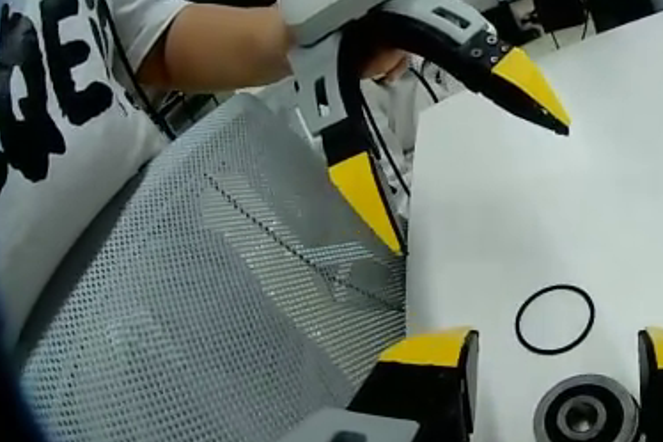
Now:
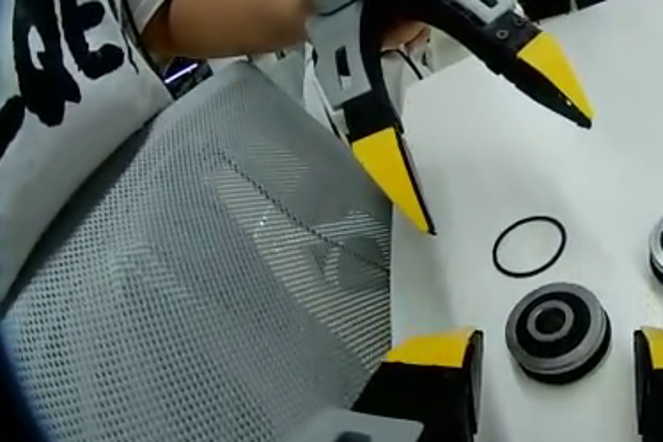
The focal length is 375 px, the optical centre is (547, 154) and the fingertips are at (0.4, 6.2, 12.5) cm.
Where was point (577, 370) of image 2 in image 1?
out of view
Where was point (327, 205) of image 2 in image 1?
[330, 245]
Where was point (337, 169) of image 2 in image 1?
[331, 203]
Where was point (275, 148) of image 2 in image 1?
[277, 186]
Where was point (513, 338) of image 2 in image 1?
[541, 428]
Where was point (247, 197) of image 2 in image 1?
[247, 241]
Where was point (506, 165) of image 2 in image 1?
[525, 216]
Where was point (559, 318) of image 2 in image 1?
[591, 415]
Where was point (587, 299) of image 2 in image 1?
[619, 394]
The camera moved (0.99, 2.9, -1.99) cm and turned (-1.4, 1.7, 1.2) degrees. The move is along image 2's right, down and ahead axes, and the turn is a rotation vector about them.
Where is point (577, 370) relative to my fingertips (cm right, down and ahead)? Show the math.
Same point in image 1: out of view, so can't triangulate
Estimated depth ≈ 12.4 cm
Right of the camera ≈ 1.1 cm
Down from the camera ≈ 8.1 cm
From the fingertips = (right, down, depth) − fingertips = (1.1, 8.1, 12.4) − (0.4, 6.2, 12.5) = (0.7, 1.9, -0.1) cm
Is that point where the fingertips would close? no
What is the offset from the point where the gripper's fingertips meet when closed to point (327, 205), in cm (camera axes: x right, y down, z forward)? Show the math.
Same point in image 1: (330, 245)
Lens distortion: too large to triangulate
Estimated depth ≈ 24.6 cm
Right of the camera ≈ -16.7 cm
Down from the camera ≈ 3.8 cm
From the fingertips = (right, down, depth) − fingertips = (-16.7, 3.8, 24.6) − (0.4, 6.2, 12.5) = (-17.1, -2.4, 12.1) cm
Is that point where the fingertips would close? no
